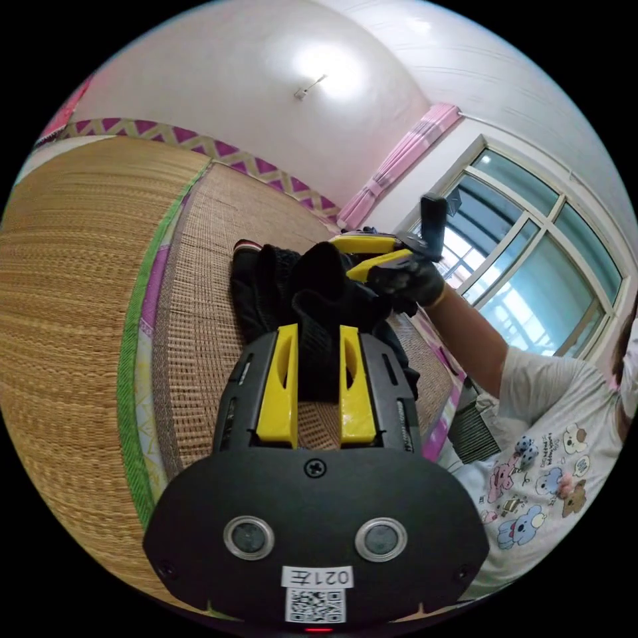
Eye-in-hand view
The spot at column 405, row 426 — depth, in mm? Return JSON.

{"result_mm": 63}

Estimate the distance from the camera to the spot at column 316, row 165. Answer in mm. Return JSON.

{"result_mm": 1453}

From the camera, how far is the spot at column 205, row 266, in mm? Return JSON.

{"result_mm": 256}

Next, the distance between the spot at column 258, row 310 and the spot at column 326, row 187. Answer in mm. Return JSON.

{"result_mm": 2043}

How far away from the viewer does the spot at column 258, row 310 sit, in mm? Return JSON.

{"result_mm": 227}

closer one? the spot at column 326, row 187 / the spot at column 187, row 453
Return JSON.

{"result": "spot at column 187, row 453"}

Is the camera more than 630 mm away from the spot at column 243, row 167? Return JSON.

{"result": true}

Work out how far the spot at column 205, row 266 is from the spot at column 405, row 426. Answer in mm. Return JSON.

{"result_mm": 322}

